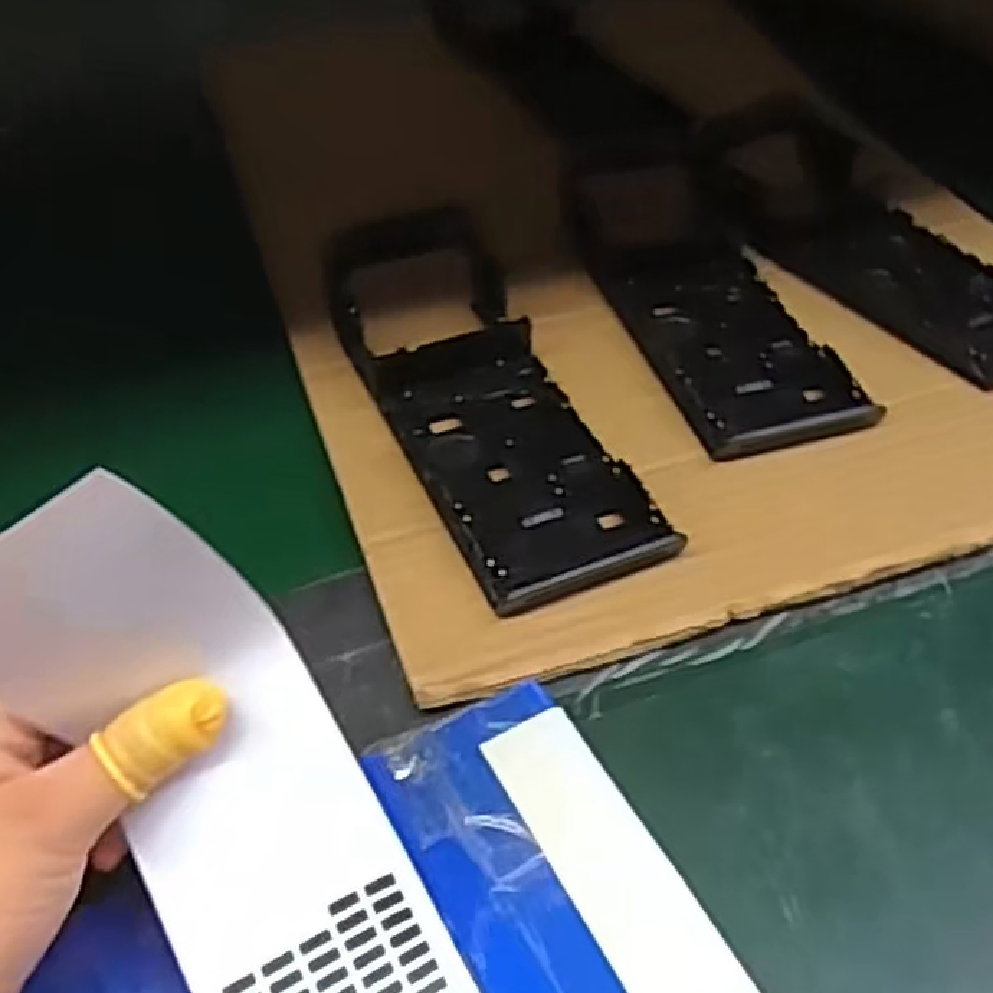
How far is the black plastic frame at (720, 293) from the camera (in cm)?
49.7
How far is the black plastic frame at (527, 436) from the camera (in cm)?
43.0
